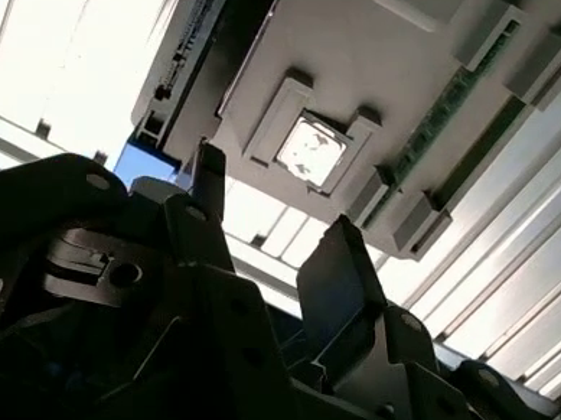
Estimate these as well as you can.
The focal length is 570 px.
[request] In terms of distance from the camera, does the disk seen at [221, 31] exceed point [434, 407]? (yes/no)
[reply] Yes
